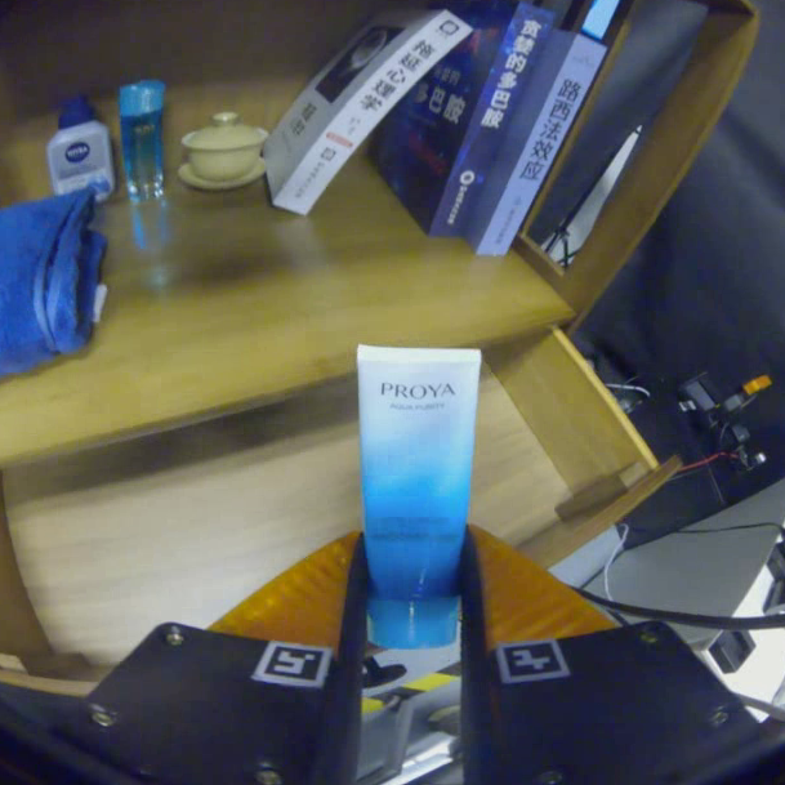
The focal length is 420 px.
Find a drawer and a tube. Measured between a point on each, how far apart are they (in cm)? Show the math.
Drawer: at (119, 538), depth ≈ 23.7 cm
Tube: at (416, 383), depth ≈ 11.9 cm
Gap in the image plane ≈ 26.2 cm
Depth gap = 23.7 − 11.9 = 11.8 cm
Distance = √(gap in the image plane² + depth gap²) = √(26.2² + 11.8²) = 28.7 cm
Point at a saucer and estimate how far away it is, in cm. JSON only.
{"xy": [187, 177], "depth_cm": 31.0}
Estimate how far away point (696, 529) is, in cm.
66.5
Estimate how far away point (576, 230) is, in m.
1.134
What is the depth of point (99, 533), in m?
0.233
